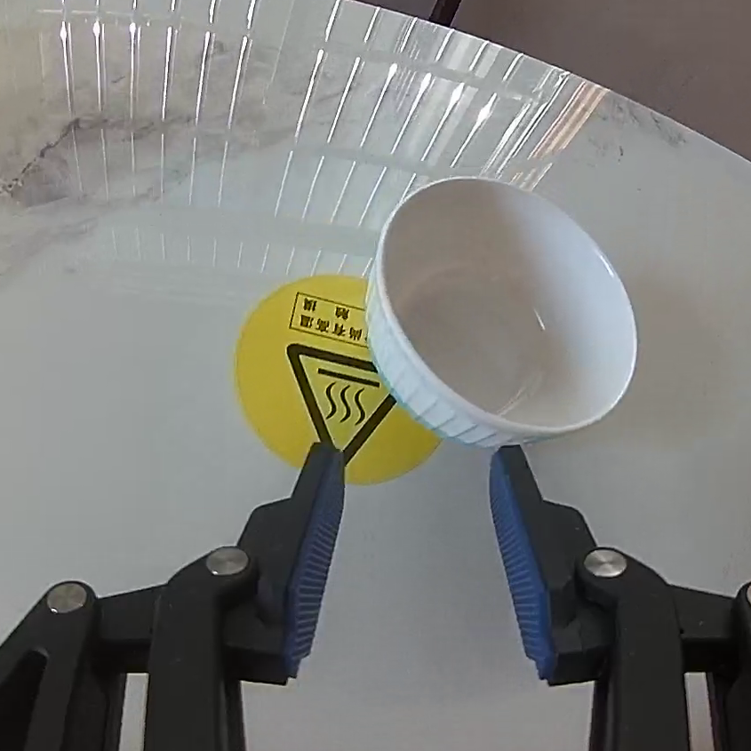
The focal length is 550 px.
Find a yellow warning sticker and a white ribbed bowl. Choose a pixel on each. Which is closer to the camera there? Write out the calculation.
Yellow warning sticker: pixel (307, 382), depth ≈ 22.9 cm
White ribbed bowl: pixel (500, 322), depth ≈ 28.0 cm
Depths: 22.9 < 28.0
Answer: yellow warning sticker
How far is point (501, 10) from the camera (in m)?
0.955
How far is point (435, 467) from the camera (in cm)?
23.0
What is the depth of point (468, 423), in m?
0.186
